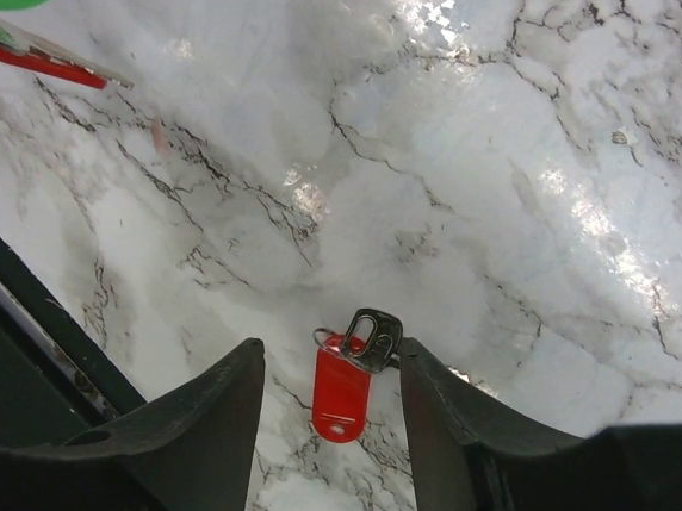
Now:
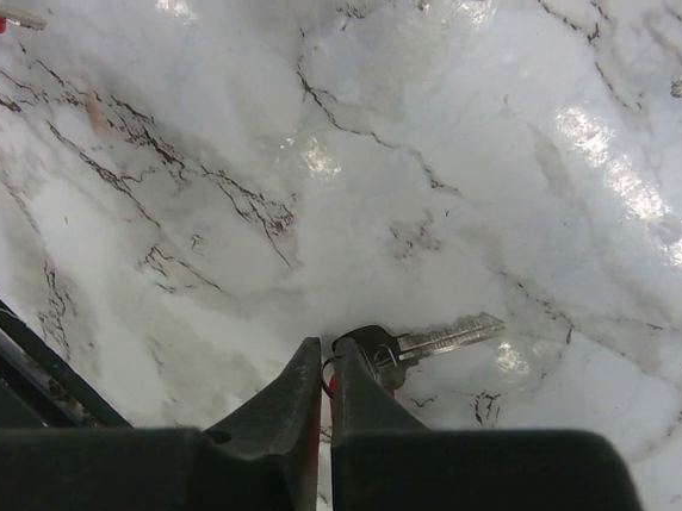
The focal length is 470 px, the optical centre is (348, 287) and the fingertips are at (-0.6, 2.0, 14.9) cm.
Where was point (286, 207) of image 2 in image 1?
[312, 218]
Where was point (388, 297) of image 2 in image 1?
[392, 294]
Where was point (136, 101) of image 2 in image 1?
[194, 128]
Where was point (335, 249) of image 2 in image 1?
[350, 253]
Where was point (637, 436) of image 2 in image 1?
[595, 418]
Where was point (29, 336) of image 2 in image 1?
[71, 326]
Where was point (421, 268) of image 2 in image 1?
[420, 271]
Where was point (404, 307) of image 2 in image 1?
[405, 303]
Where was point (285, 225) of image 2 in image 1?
[310, 232]
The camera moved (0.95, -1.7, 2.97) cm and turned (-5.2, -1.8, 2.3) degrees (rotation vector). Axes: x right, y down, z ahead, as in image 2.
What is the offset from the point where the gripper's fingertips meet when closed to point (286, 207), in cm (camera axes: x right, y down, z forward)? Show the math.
In image 1: (312, 218)
Lens distortion: small
Without the rotation = (312, 218) rotated by (5.2, 1.8, -2.3) degrees = (323, 175)
Parallax in x = 323 - 286 = 37 px
Pixels from centre = 323 - 348 = -25 px
Depth = (focal length * move right - pixels from centre * move ahead) / parallax = (470 * 0.95 - (-25) * 2.97) / 37 = (446.5 - (-74.25)) / 37 = 520.75 / 37 = 14.1 cm
Right of the camera = (x - centre x) * depth / focal length = (286 - 348) * 14.1 / 470 = -1.9 cm
Down from the camera = (y - centre y) * depth / focal length = (207 - 287) * 14.1 / 470 = -2.4 cm
Offset = (right, down, depth) - fingertips = (-1.9, -2.4, 14.1) - (-0.6, 2.0, 14.9) = (-1.3, -4.4, -0.8) cm
If I closed now, would that point be between the fingertips? no
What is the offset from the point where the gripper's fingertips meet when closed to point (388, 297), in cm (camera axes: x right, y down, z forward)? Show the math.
In image 1: (392, 294)
Lens distortion: small
Without the rotation = (392, 294) rotated by (5.2, 1.8, -2.3) degrees = (406, 249)
Parallax in y = 249 - 297 = -48 px
Pixels from centre = 249 - 287 = -38 px
Depth = (focal length * move down - pixels from centre * move ahead) / parallax = (470 * (-1.7) - (-38) * 2.97) / (-48) = (-799 - (-112.86)) / (-48) = -686.14 / (-48) = 14.3 cm
Right of the camera = (x - centre x) * depth / focal length = (388 - 348) * 14.3 / 470 = 1.2 cm
Down from the camera = (y - centre y) * depth / focal length = (297 - 287) * 14.3 / 470 = 0.3 cm
Offset = (right, down, depth) - fingertips = (1.2, 0.3, 14.3) - (-0.6, 2.0, 14.9) = (1.8, -1.7, -0.6) cm
If I closed now, would that point be between the fingertips? maybe
